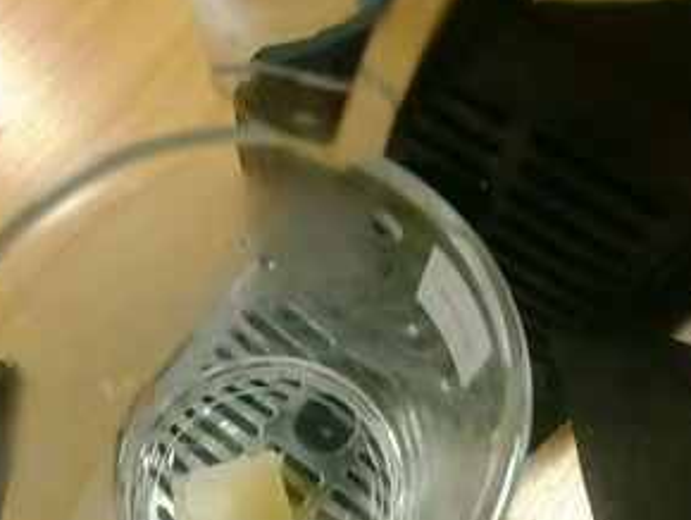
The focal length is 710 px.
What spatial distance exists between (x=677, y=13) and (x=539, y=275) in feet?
0.17

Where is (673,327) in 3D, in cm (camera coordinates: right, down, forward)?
(4.7, 1.0, 10.5)

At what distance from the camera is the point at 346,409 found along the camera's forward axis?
158mm

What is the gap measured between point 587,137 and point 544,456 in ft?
0.40

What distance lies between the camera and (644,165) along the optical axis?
0.283 ft

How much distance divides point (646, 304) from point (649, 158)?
0.03 m

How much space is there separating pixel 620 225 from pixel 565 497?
4.36 inches

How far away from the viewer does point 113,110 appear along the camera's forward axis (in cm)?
24.0

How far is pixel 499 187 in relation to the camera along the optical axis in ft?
0.34

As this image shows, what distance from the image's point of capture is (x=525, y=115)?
91 mm

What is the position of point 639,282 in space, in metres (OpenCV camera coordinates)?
(0.040, 0.004, 0.102)

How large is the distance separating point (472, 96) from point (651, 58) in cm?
2.3

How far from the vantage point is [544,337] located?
0.12m

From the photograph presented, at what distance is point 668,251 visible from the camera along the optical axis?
0.09 metres

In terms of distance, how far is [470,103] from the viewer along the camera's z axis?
0.10m

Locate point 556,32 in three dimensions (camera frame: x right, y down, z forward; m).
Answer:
(0.020, -0.022, 0.078)

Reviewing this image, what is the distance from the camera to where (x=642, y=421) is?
0.312ft
